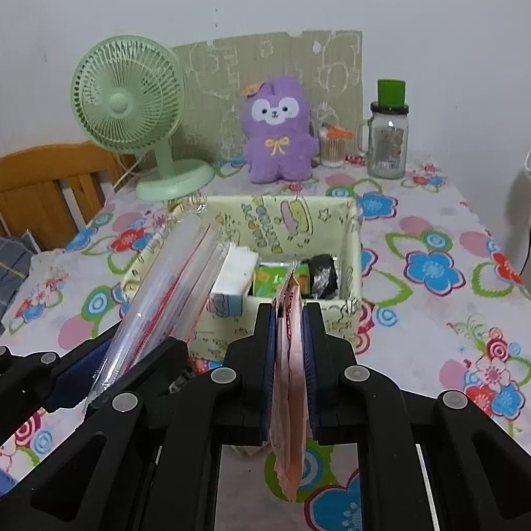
- Using pixel coordinates with the origin at the top-left corner, does the green desk fan have a larger x value than the purple plush toy?
a) no b) yes
- a) no
- After rotating the image 180 degrees, does the purple plush toy appear to the left of the green desk fan?
a) yes b) no
- a) yes
- Is `depth(the green desk fan) - depth(the pink printed packet located at 289,374)` negative or positive?
a) positive b) negative
- a) positive
- After spinning the image a half circle, would the box located at 352,241 lie right or left of centre?
a) left b) right
- a) left
- In a depth map where nearer surfaces are rendered brighter, which of the green desk fan or the pink printed packet located at 289,374 would appear brighter?
a) the green desk fan b) the pink printed packet
- b) the pink printed packet
